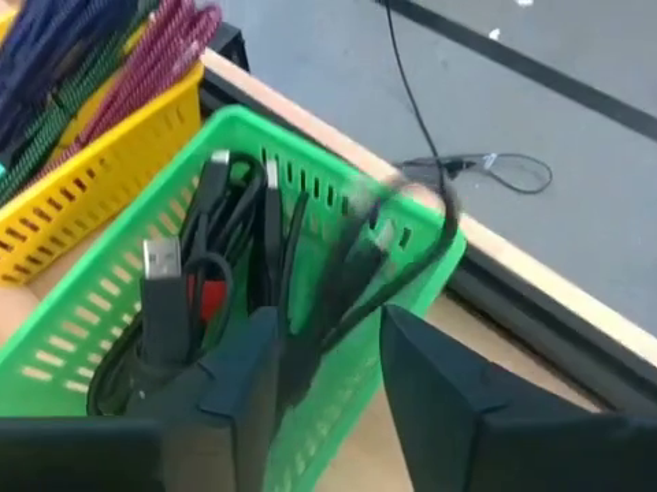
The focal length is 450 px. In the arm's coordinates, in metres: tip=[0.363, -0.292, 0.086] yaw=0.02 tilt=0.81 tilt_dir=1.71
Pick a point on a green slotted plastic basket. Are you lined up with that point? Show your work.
Green slotted plastic basket: at (33, 380)
Spot straight below the gripper: (339, 376)
Offset right in the picture: about -0.113 m
Offset up in the picture: about -0.005 m
Picture right, in the arm's axes = (cos(yaw), sin(yaw)) = (cos(0.02), sin(0.02)) = (1.000, 0.020)
Picture up, in the arm's axes = (-sin(yaw), cos(yaw)) = (-0.020, 1.000)
Move = offset right * picture right + offset up * picture up = -0.113 * (1.000, 0.020) + (-0.005) * (-0.020, 1.000) = (-0.113, -0.007) m
New position = tip + move = (0.363, -0.292) + (-0.113, -0.007) = (0.250, -0.299) m
Distance to move = sqrt((-0.113)^2 + (-0.007)^2) = 0.113 m
Lined up (within 0.02 m)? 0.113 >= 0.02, so no
